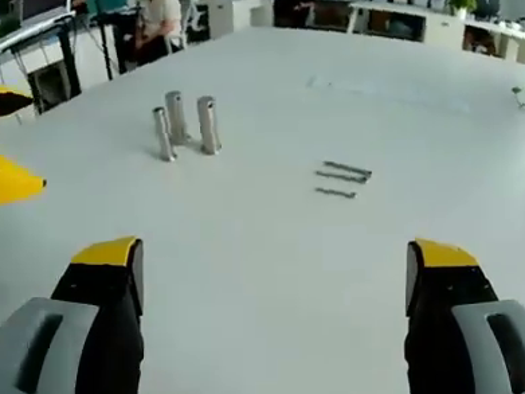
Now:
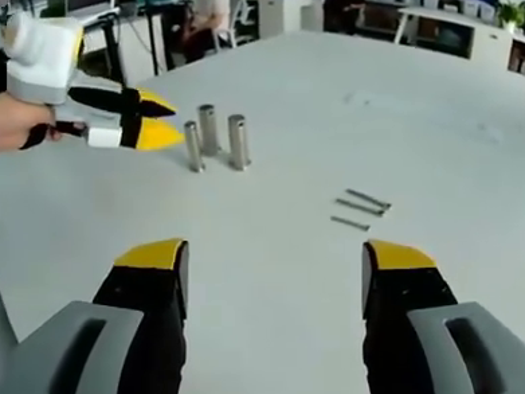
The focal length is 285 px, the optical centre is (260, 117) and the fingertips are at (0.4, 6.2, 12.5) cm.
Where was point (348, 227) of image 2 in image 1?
[331, 197]
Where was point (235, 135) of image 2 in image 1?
[205, 118]
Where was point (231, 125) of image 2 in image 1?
[200, 109]
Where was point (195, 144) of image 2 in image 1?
[164, 131]
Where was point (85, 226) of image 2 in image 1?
[49, 222]
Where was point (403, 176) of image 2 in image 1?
[377, 147]
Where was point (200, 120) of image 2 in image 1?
[168, 107]
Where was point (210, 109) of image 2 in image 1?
[177, 95]
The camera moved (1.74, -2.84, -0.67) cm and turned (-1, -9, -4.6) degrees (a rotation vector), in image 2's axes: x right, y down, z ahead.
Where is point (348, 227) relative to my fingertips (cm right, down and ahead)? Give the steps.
In image 1: (331, 197)
Lens distortion: too large to triangulate
Estimated depth ≈ 24.8 cm
Right of the camera ≈ 8.4 cm
Down from the camera ≈ 10.5 cm
Offset = (right, down, depth) - fingertips = (8.4, 10.5, 24.8) - (0.4, 6.2, 12.5) = (8.0, 4.3, 12.3) cm
Between the fingers? no
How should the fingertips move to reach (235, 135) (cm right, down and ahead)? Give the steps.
In image 1: (205, 118)
Lens distortion: small
Corrected for the turn = (205, 118) rotated by (1, 9, 4.6) degrees = (251, 110)
Parallax in y = 110 - 135 = -25 px
Pixels from centre = 110 - 117 = -7 px
Depth = (focal length * move down - pixels from centre * move ahead) / parallax = (285 * (-2.84) - (-7) * (-0.67)) / (-25) = (-809.4 - 4.69) / (-25) = -814.09 / (-25) = 32.6 cm
Right of the camera = (x - centre x) * depth / focal length = (235 - 260) * 32.6 / 285 = -2.9 cm
Down from the camera = (y - centre y) * depth / focal length = (135 - 117) * 32.6 / 285 = 2.1 cm
Offset = (right, down, depth) - fingertips = (-2.9, 2.1, 32.6) - (0.4, 6.2, 12.5) = (-3.3, -4.1, 20.1) cm
Between the fingers? no
